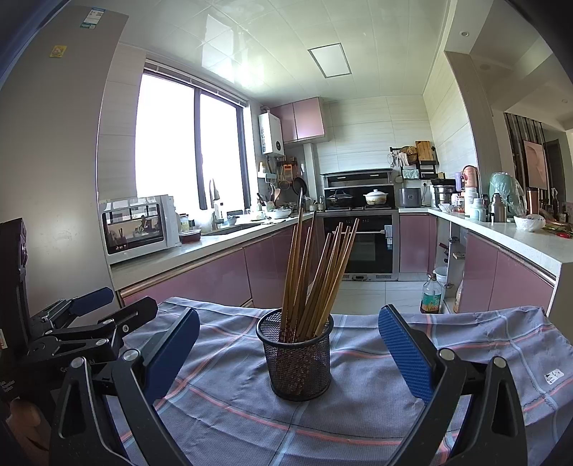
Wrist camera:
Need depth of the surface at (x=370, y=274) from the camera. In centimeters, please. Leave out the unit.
235.7
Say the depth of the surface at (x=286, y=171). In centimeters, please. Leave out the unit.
282.4
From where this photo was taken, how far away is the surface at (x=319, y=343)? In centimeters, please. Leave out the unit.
21.7
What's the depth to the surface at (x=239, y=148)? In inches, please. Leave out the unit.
92.1
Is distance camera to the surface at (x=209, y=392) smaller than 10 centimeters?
No.
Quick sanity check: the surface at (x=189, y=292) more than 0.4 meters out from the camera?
Yes.
